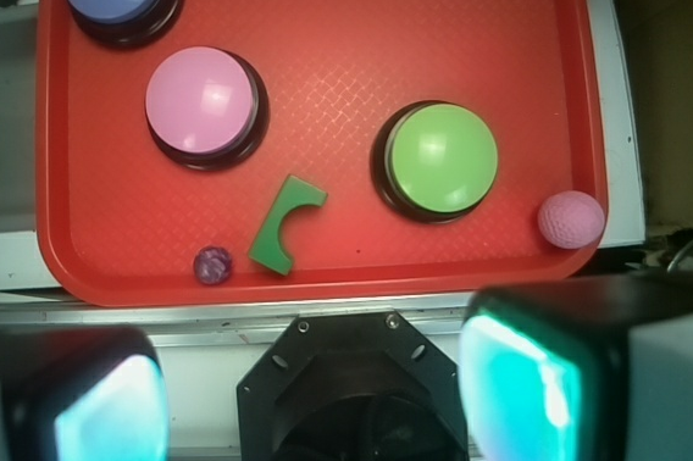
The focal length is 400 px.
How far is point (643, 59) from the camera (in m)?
0.306
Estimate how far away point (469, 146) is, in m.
0.256
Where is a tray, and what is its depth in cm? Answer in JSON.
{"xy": [365, 11], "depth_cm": 30.2}
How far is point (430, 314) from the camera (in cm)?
29.4
